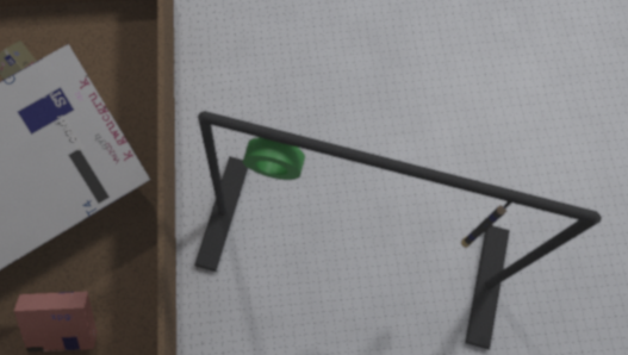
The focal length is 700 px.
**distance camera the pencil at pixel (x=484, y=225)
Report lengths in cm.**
71.8 cm.

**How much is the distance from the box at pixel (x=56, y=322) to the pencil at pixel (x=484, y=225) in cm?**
50.9 cm.

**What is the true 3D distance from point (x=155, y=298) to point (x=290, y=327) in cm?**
17.9 cm.

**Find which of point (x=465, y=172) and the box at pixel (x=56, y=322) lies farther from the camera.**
Point (x=465, y=172).

